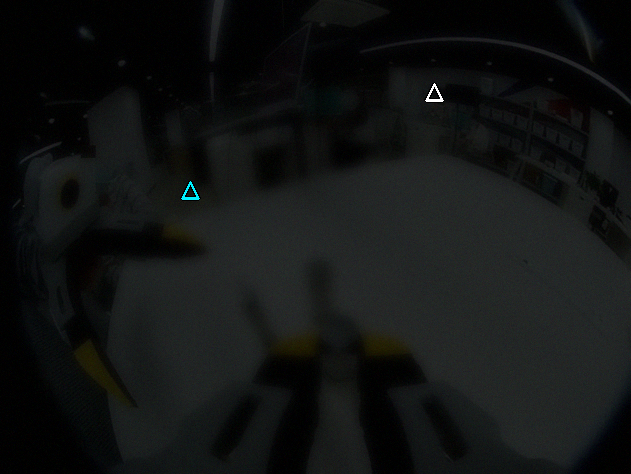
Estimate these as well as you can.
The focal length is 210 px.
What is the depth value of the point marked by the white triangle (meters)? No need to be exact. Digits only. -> 3.8
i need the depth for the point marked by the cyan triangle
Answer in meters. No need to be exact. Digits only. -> 2.8
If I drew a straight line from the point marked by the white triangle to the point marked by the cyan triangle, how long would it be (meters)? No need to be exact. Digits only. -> 5.8
